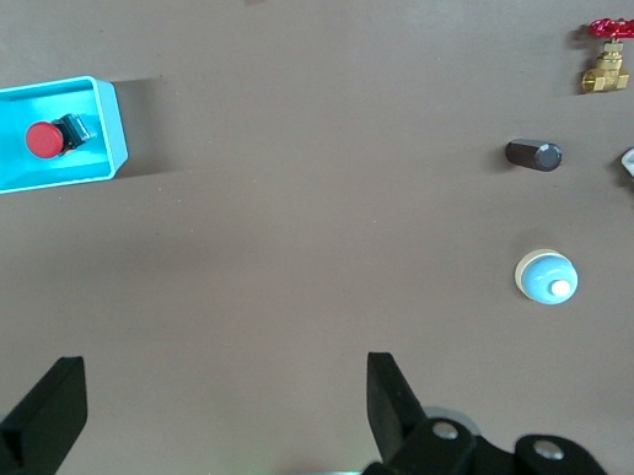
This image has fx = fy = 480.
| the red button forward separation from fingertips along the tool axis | 333mm. |
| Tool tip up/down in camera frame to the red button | Up. |
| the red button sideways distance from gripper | 213mm left. |
